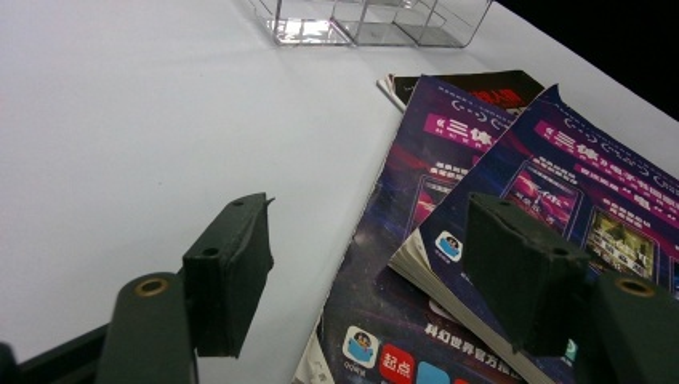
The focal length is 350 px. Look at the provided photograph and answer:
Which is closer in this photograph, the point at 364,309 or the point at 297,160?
the point at 364,309

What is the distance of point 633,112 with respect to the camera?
41.3cm

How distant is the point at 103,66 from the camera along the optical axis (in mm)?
207

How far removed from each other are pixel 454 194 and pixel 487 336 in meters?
0.072

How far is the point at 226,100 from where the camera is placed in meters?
0.220

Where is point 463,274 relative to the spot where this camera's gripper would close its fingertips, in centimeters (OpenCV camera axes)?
(4.3, 2.8, 3.4)

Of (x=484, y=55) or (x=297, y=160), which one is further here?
(x=484, y=55)

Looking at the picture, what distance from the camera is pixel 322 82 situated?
0.871ft

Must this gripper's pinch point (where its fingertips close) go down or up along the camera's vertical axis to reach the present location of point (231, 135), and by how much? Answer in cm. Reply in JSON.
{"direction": "up", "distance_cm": 4.0}

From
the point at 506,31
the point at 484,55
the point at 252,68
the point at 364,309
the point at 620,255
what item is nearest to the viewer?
the point at 364,309

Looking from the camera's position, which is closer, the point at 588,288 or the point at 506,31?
the point at 588,288

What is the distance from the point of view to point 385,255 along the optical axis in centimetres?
16.2

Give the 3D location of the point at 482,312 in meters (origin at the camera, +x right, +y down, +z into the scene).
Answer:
(0.057, 0.048, 0.138)

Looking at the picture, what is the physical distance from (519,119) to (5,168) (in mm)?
301

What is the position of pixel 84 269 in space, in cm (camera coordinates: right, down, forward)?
(-9.6, 2.9, 12.9)

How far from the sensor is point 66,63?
0.200 m

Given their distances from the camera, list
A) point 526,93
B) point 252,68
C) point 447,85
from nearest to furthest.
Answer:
point 252,68
point 447,85
point 526,93

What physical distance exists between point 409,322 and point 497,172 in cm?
11.5

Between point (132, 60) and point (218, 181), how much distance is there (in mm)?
115

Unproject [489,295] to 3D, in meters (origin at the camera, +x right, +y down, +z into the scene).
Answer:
(0.038, 0.027, 0.089)

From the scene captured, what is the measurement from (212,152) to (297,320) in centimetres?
10.1

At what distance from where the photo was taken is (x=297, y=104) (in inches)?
9.31

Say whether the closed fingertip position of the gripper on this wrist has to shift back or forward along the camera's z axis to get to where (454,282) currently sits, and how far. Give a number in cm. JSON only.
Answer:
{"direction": "forward", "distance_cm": 2.9}

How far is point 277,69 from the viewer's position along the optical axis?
0.260 m

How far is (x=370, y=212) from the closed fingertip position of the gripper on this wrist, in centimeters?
6.3

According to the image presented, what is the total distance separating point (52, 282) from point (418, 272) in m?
0.138

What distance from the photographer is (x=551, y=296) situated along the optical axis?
2.74 inches
